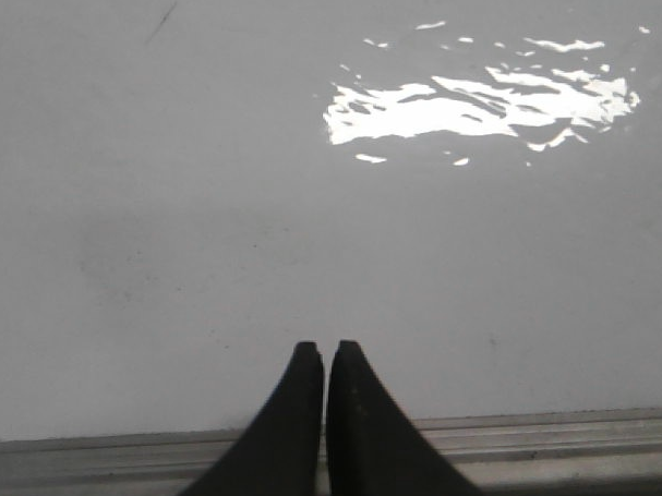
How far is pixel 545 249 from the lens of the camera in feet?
0.54

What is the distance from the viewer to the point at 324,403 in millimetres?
110

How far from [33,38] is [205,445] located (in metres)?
0.14

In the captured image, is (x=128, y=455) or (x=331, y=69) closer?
(x=128, y=455)

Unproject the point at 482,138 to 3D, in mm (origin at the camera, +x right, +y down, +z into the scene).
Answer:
(48, -35, 171)

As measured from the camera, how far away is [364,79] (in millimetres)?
175

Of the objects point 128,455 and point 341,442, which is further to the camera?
point 128,455

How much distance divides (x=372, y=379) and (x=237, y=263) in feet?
0.26

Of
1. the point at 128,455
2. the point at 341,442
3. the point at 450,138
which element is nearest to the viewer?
the point at 341,442

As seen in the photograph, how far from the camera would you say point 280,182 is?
0.552 ft

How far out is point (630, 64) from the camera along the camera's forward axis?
6.94 inches

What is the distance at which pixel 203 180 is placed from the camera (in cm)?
16.9

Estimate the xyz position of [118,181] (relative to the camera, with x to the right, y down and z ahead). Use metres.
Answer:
(-0.067, -0.021, 0.168)

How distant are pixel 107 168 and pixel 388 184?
89 millimetres

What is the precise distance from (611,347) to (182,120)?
148 millimetres

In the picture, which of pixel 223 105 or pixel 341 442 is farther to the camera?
pixel 223 105

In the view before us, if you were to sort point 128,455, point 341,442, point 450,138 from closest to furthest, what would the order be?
1. point 341,442
2. point 128,455
3. point 450,138

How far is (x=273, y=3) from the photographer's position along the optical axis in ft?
0.59

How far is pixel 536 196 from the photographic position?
16.8cm

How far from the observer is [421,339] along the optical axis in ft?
0.53

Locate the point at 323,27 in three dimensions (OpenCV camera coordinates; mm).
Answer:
(-3, -74, 178)

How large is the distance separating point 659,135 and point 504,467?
113mm

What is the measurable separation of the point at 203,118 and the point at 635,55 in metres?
0.14
